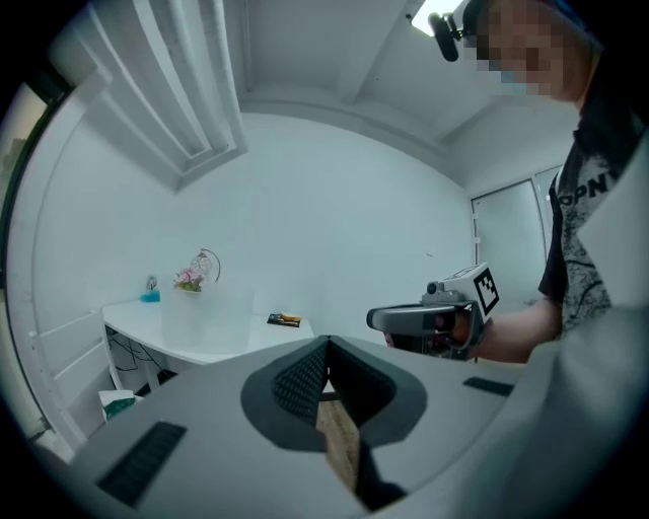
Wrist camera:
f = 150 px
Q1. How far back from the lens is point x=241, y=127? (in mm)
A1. That's 783 millimeters.

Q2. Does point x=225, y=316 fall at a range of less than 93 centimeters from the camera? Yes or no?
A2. yes

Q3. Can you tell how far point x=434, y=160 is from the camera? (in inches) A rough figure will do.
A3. That's 64 inches.

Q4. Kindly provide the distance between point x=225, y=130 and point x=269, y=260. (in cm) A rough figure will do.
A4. Best guess: 112 centimeters.

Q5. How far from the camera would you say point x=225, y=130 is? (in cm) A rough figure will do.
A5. Depth: 87 centimeters.

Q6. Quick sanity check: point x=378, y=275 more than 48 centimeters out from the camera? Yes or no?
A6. yes

